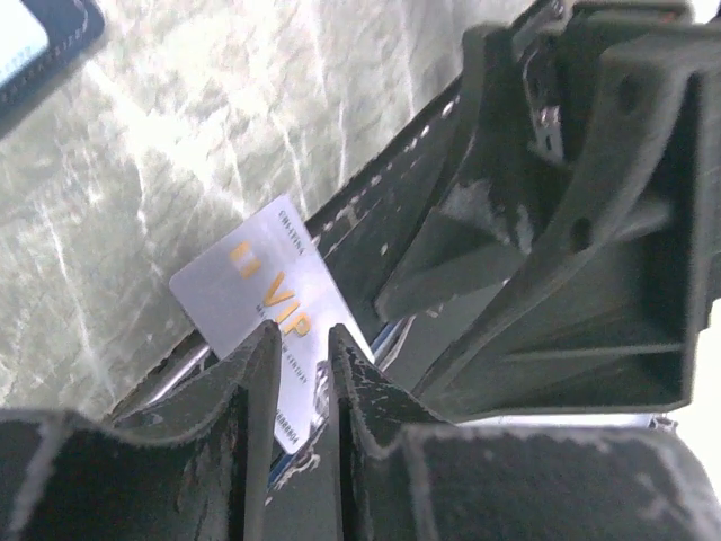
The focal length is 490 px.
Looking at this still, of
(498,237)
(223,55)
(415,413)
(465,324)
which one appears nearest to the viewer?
(415,413)

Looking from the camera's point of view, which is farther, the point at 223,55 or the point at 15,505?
the point at 223,55

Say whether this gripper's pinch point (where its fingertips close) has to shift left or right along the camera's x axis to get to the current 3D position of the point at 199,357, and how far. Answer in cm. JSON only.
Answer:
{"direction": "left", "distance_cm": 3.6}

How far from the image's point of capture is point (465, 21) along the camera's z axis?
0.788 feet

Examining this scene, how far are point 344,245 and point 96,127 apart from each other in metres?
0.101

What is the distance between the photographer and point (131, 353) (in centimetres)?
14.1

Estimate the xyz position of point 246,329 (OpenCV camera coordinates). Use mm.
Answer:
(-40, 21, 168)

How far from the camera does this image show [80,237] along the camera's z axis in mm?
127

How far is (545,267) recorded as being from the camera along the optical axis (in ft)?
0.432

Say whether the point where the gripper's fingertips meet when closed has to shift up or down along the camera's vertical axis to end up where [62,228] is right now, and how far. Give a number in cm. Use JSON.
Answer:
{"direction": "up", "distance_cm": 3.0}

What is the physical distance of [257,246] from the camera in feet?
0.552

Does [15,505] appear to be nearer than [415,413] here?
Yes

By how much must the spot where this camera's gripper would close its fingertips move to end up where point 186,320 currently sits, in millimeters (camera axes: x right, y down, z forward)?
(-38, -2, 4)

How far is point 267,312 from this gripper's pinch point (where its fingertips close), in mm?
30

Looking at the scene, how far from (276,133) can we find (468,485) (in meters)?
0.155

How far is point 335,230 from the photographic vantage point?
19.4cm

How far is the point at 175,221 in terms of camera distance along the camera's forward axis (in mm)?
146

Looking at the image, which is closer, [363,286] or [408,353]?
[363,286]

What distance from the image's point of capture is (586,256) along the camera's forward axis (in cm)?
12.4

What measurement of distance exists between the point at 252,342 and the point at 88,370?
2.09 inches

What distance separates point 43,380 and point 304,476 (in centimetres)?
10.6

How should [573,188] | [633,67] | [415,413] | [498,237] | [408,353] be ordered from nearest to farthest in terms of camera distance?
[415,413] → [633,67] → [573,188] → [498,237] → [408,353]

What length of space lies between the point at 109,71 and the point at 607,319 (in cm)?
15.8

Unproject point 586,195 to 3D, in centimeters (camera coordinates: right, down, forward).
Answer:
(5.4, -1.8, 12.2)

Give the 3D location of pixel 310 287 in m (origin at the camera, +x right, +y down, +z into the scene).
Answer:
(-0.020, 0.007, 0.186)

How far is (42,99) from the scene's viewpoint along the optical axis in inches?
4.60

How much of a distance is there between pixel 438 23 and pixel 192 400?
0.207 m
